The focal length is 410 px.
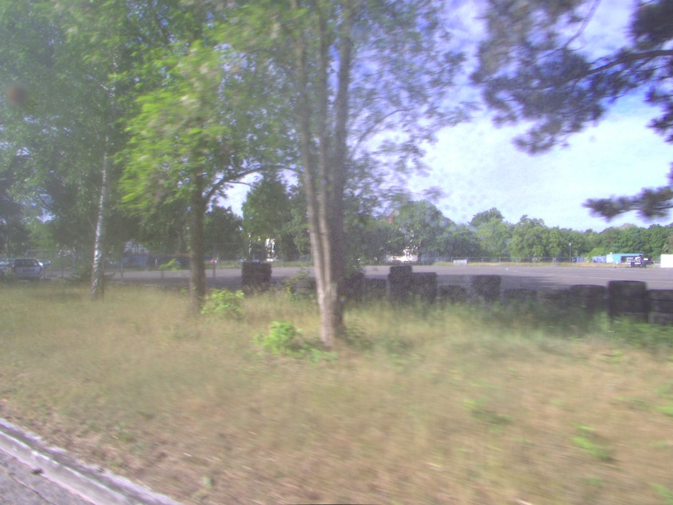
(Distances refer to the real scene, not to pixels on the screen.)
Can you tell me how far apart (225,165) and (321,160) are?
266cm

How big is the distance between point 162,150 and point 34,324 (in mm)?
6280

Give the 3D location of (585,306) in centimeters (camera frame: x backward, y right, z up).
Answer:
(-710, 424, -89)

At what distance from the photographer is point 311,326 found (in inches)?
273

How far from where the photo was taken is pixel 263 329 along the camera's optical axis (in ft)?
23.4

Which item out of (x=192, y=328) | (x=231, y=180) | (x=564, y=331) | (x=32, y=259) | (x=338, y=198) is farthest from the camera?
(x=32, y=259)

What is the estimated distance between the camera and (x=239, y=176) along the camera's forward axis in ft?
28.2

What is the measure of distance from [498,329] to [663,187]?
3344 mm

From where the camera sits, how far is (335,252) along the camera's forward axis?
550 cm

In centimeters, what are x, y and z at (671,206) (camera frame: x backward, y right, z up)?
(-627, 500, 66)

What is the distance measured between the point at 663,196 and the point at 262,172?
681 centimetres

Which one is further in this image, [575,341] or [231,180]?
[231,180]

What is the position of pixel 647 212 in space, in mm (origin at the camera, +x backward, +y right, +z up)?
(-6815, 5044, 622)

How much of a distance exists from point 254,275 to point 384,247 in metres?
4.98

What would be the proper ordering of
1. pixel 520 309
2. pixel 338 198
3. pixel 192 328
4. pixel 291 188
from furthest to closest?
pixel 291 188, pixel 520 309, pixel 192 328, pixel 338 198

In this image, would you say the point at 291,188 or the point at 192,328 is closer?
the point at 192,328

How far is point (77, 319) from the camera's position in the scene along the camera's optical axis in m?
8.14

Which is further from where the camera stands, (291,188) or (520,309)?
(291,188)

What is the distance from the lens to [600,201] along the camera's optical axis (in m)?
6.92

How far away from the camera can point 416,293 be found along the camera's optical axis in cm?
987

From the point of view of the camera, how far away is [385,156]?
17.0 feet

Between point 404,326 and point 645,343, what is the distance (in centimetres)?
337

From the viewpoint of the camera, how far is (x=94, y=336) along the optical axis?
6547 millimetres
